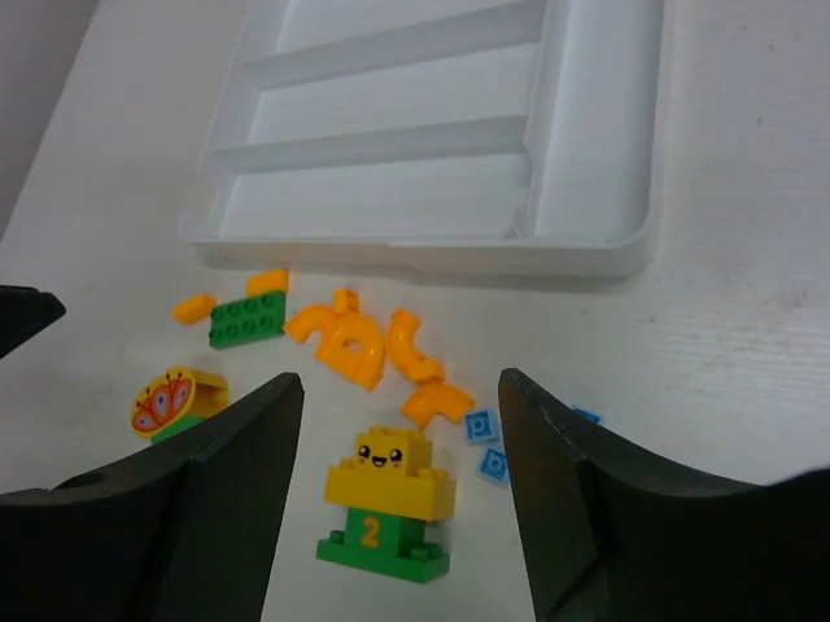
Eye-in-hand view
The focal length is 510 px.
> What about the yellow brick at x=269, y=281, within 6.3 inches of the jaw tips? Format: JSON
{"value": false}
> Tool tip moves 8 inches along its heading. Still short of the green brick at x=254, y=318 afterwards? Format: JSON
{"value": false}
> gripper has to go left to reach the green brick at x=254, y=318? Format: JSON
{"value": true}
